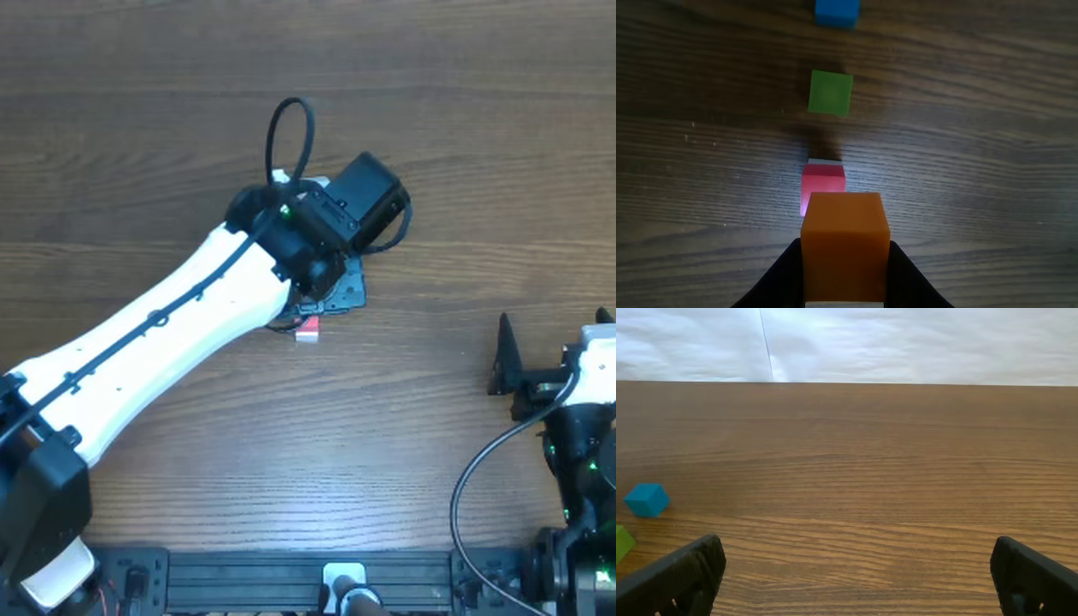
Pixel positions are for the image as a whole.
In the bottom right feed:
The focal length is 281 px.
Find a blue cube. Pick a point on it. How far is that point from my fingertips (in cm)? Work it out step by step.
Where the fingertips would meet: at (857, 550), depth: about 9.9 cm
Blue cube: at (646, 500), depth: about 29.9 cm
Ahead = object depth - fingertip depth = 29.9 - 9.9 = 20.0 cm
Right of the fingertips: about -22.5 cm
Down from the fingertips: about 0.7 cm
Straight-line distance = sqrt(ahead^2 + right^2 + down^2) = sqrt(20.0^2 + (-22.5)^2 + 0.7^2) = 30.1 cm
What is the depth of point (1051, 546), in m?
0.274
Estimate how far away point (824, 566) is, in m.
0.261
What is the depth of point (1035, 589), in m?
0.075
